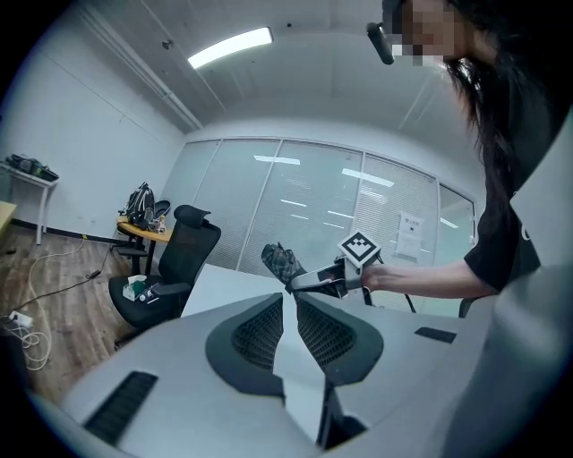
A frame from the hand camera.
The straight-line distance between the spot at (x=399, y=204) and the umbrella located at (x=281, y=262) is 1.62 metres.
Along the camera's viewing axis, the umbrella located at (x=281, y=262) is 0.30 metres out.
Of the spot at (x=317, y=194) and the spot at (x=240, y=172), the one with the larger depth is the spot at (x=240, y=172).
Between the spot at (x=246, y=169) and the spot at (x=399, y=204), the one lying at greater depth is the spot at (x=246, y=169).
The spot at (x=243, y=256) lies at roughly 1.46 metres from the camera.
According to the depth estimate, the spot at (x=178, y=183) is 1.90 metres from the camera.
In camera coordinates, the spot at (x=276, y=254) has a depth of 0.31 metres.
